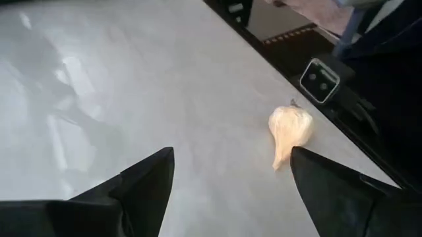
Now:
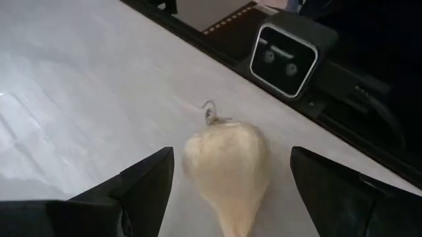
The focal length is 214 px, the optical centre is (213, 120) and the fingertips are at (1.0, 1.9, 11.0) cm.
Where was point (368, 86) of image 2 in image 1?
[362, 104]
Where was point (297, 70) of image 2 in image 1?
[326, 87]
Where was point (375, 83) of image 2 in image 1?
[366, 103]
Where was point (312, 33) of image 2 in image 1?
[339, 70]
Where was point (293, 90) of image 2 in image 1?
[322, 99]
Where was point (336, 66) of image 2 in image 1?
[349, 89]
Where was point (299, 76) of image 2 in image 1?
[326, 91]
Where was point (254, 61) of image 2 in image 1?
[303, 77]
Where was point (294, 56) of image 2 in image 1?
[327, 79]
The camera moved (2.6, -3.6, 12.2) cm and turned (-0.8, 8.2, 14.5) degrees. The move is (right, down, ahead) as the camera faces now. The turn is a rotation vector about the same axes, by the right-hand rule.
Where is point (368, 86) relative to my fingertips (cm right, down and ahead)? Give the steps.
Same point in image 1: (362, 104)
Lens distortion: small
Without the rotation = (362, 104) rotated by (0.8, -8.2, -14.5) degrees = (313, 72)
Shift in x = 313 - 368 = -55 px
Pixels from centre = 313 - 213 = 100 px
Depth = (focal length * move right - pixels from centre * move ahead) / shift = (214 * 2.6 - 100 * 12.2) / (-55) = (556.4 - 1220) / (-55) = -663.6 / (-55) = 12.1 cm
Right of the camera = (x - centre x) * depth / focal length = (368 - 213) * 12.1 / 214 = 8.8 cm
Down from the camera = (y - centre y) * depth / focal length = (86 - 120) * 12.1 / 214 = -1.9 cm
From the fingertips = (right, down, depth) - fingertips = (8.8, -1.9, 12.1) - (1.0, 1.9, 11.0) = (7.8, -3.8, 1.1) cm
Between the fingers? no
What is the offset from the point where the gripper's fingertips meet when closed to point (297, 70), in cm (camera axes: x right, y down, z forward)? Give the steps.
Same point in image 1: (326, 87)
Lens distortion: small
Without the rotation = (326, 87) rotated by (0.8, -8.2, -14.5) degrees = (279, 64)
Shift in x = 279 - 297 = -18 px
Pixels from centre = 279 - 213 = 66 px
Depth = (focal length * move right - pixels from centre * move ahead) / shift = (214 * 2.6 - 66 * 12.2) / (-18) = (556.4 - 805.2) / (-18) = -248.8 / (-18) = 13.8 cm
Right of the camera = (x - centre x) * depth / focal length = (297 - 213) * 13.8 / 214 = 5.4 cm
Down from the camera = (y - centre y) * depth / focal length = (70 - 120) * 13.8 / 214 = -3.2 cm
From the fingertips = (right, down, depth) - fingertips = (5.4, -3.2, 13.8) - (1.0, 1.9, 11.0) = (4.4, -5.1, 2.8) cm
Between the fingers? no
